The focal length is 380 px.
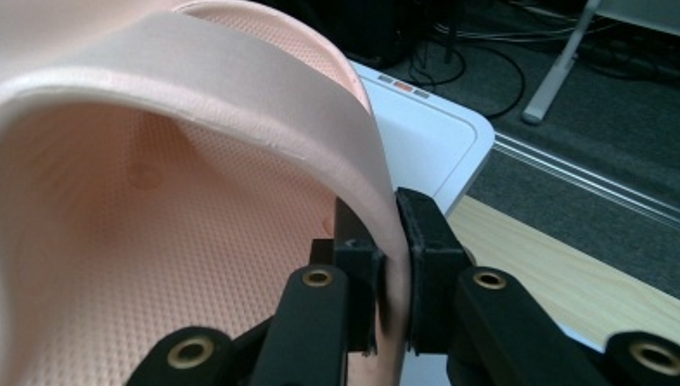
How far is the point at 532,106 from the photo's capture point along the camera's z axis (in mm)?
1385

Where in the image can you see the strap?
[239,78]

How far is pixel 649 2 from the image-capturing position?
1.234m

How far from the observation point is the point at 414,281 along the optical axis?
0.262ft

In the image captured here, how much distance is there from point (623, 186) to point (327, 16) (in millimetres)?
1260

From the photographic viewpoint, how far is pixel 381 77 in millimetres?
252

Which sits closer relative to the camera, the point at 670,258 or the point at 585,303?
the point at 585,303

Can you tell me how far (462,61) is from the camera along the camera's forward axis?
1.617 m

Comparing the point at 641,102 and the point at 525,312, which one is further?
the point at 641,102

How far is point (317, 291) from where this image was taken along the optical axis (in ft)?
0.223

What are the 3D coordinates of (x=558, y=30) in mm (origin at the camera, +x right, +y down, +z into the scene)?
(997, -745, 1693)

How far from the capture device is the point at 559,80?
4.782ft

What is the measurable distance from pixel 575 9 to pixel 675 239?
1216 mm

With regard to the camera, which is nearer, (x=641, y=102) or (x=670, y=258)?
(x=670, y=258)

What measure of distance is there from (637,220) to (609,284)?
1.003 metres

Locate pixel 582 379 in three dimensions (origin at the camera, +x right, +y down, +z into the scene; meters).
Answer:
(0.031, 0.024, 0.047)

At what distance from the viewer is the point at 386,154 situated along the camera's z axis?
21.0cm

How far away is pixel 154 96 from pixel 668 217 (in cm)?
147.6
